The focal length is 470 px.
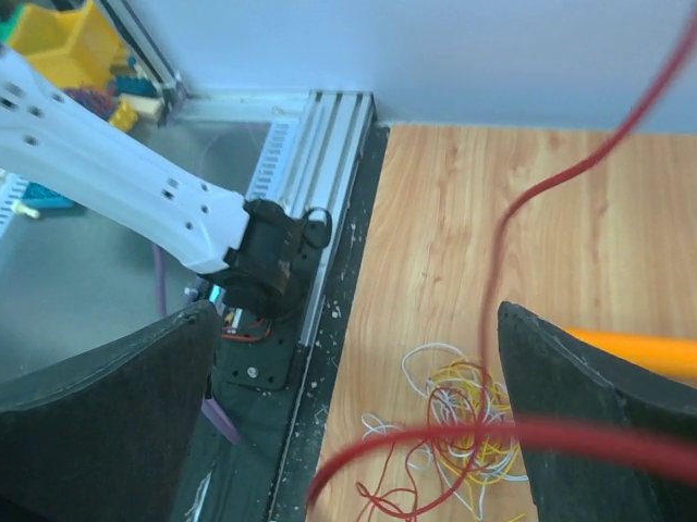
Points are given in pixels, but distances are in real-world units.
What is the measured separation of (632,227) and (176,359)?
0.505 meters

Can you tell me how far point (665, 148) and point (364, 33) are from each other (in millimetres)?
378

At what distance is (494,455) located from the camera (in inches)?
16.33

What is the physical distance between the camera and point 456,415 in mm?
436

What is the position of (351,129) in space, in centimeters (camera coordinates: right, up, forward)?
(0.4, 17.5, 62.2)

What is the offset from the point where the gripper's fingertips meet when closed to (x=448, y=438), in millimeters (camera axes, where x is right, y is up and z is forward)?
(90, -148, 279)

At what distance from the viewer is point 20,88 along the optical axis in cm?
29.0

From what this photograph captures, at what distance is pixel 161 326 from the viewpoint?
0.122 metres

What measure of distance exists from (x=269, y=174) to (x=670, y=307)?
47.8 cm

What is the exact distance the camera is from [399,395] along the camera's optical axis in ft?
1.498

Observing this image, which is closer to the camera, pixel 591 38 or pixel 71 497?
pixel 71 497

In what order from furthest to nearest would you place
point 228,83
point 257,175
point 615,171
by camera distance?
point 228,83, point 257,175, point 615,171

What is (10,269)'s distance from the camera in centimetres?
62.6

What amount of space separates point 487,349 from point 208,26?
0.522 meters

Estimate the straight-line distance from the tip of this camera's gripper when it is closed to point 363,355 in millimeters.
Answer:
343

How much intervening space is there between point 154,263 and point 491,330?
15.97 inches

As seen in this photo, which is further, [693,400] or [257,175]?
[257,175]

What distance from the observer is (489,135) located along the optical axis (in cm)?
57.4

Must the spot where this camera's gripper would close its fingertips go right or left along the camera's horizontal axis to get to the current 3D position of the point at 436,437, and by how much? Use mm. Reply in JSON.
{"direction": "right", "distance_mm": 79}

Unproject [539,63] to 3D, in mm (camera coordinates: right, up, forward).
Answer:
(223, 231, 530)

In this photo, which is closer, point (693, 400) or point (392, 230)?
point (693, 400)

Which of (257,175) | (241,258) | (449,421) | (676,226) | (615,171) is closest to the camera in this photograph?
(241,258)

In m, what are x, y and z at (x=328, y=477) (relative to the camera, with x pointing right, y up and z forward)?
(-0.018, -0.203, 0.437)

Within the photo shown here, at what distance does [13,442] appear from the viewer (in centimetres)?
6.9

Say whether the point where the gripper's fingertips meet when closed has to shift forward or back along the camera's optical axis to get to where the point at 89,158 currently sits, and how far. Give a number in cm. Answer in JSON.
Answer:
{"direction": "forward", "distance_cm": 16.7}

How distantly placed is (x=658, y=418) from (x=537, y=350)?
4.9 centimetres

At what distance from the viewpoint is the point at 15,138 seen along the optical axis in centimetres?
29.1
